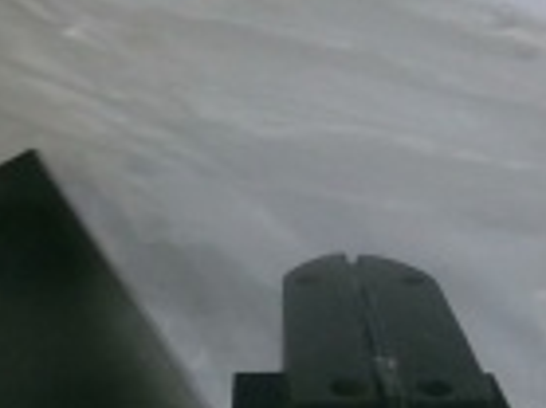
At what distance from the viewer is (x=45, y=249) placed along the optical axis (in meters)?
0.169

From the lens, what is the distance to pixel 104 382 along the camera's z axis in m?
0.135

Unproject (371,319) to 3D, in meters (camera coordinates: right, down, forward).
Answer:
(0.011, 0.013, 0.094)

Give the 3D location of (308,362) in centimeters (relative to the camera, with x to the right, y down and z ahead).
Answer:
(0.4, 1.6, 8.5)

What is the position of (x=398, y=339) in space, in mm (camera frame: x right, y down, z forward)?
(13, 14, 89)

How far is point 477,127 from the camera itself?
255 millimetres

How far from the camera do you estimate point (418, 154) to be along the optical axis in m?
0.250

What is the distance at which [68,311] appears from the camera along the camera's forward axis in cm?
15.6

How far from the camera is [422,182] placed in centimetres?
24.6

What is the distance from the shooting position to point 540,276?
0.222 metres

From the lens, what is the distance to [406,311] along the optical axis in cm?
9.7

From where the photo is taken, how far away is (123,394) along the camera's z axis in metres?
0.132
